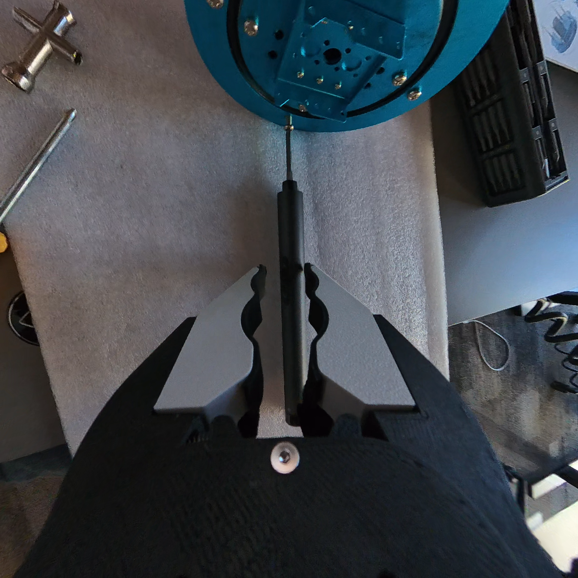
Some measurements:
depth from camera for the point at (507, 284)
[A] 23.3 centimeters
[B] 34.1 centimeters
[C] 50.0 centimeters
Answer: [A]
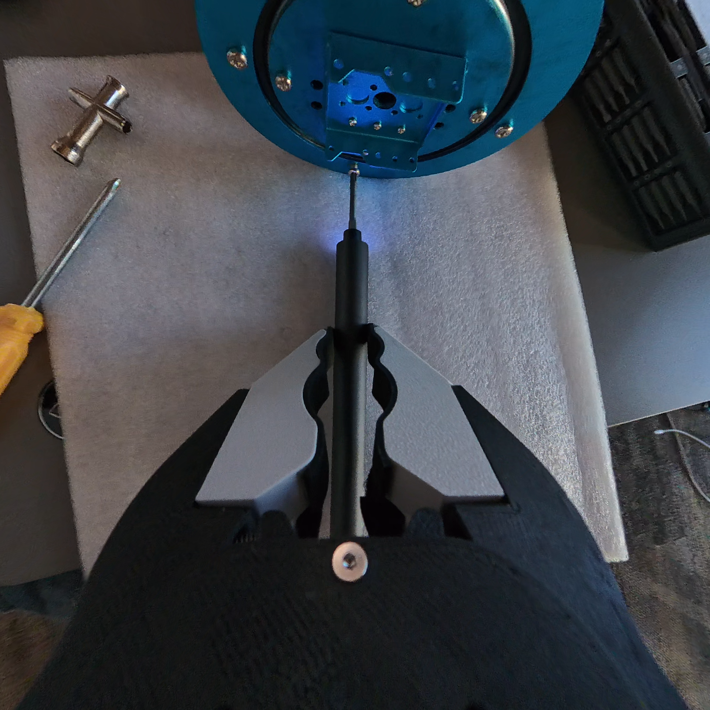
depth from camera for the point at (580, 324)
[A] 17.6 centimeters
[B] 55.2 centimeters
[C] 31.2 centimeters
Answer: [A]
